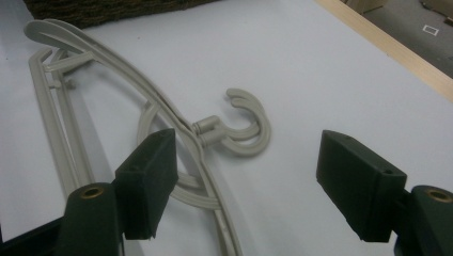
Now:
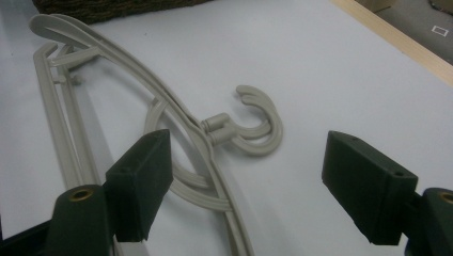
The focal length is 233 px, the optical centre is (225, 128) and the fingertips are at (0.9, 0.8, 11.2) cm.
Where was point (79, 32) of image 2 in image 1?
[73, 37]
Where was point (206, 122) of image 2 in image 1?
[197, 124]
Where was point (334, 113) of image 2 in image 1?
[323, 114]
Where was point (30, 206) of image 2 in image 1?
[29, 211]
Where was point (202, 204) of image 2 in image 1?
[193, 203]
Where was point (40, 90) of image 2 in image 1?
[35, 95]
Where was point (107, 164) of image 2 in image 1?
[103, 167]
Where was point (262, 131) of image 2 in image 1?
[251, 133]
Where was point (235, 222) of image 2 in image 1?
[224, 219]
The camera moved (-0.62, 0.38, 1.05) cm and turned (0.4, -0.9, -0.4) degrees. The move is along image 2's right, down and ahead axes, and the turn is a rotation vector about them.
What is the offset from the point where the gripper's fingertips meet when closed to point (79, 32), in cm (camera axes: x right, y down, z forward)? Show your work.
Same point in image 1: (73, 37)
Lens distortion: small
Corrected for the turn = (73, 37) rotated by (-0.4, 0.9, 0.4) degrees = (79, 39)
Disparity in y = 39 - 32 = 7 px, too small to triangulate
Depth: about 25.0 cm
Right of the camera: about -15.9 cm
Down from the camera: about -10.5 cm
Offset = (right, down, depth) - fingertips = (-15.9, -10.5, 25.0) - (0.9, 0.8, 11.2) = (-16.8, -11.3, 13.8) cm
Between the fingers? no
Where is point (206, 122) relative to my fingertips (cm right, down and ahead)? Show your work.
Same point in image 1: (197, 124)
Lens distortion: small
Corrected for the turn = (197, 124) rotated by (-0.4, 0.9, 0.4) degrees = (201, 125)
Disparity in x = 201 - 206 = -5 px, too small to triangulate
Depth: about 22.6 cm
Right of the camera = (x - centre x) * depth / focal length = (206 - 225) * 22.6 / 233 = -1.8 cm
Down from the camera = (y - centre y) * depth / focal length = (122 - 128) * 22.6 / 233 = -0.6 cm
Offset = (right, down, depth) - fingertips = (-1.8, -0.6, 22.6) - (0.9, 0.8, 11.2) = (-2.7, -1.4, 11.4) cm
Between the fingers? no
